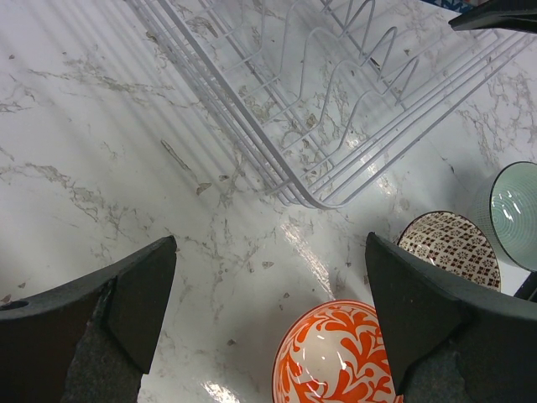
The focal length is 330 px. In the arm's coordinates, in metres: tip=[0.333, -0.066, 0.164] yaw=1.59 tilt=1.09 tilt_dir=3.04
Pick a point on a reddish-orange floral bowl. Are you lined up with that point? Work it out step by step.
Reddish-orange floral bowl: pixel (331, 357)
Going straight down, the gripper lands at: (233, 257)
Gap right in the image ≈ 0.087 m
Gap up in the image ≈ -0.089 m
Image right, in the arm's axes = (cos(yaw), sin(yaw)) = (cos(1.59), sin(1.59)) = (-0.019, 1.000)
Image up, in the arm's axes = (-sin(yaw), cos(yaw)) = (-1.000, -0.019)
Move = gap right · image right + gap up · image up = 0.087 · (-0.019, 1.000) + (-0.089) · (-1.000, -0.019) = (0.087, 0.089) m
Target = tip + move = (0.333, -0.066) + (0.087, 0.089) = (0.420, 0.023) m
Length of the move = √(0.087² + 0.089²) = 0.124 m
Lined up (within 0.02 m)? 0.124 ≥ 0.02, so no
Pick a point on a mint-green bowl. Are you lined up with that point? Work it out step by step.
Mint-green bowl: pixel (504, 206)
Going straight down, the gripper lands at: (233, 257)
Gap right in the image ≈ 0.299 m
Gap up in the image ≈ 0.054 m
Image right, in the arm's axes = (cos(yaw), sin(yaw)) = (cos(1.59), sin(1.59)) = (-0.019, 1.000)
Image up, in the arm's axes = (-sin(yaw), cos(yaw)) = (-1.000, -0.019)
Move = gap right · image right + gap up · image up = 0.299 · (-0.019, 1.000) + 0.054 · (-1.000, -0.019) = (-0.060, 0.298) m
Target = tip + move = (0.333, -0.066) + (-0.060, 0.298) = (0.273, 0.232) m
Length of the move = √((-0.060)² + 0.298²) = 0.304 m
Lined up (within 0.02 m)? 0.304 ≥ 0.02, so no
